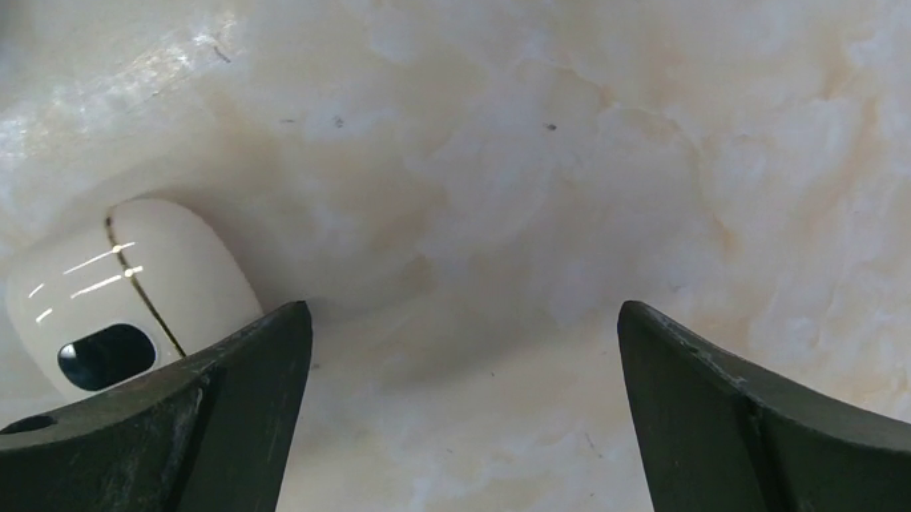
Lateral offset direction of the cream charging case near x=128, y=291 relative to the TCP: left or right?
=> left
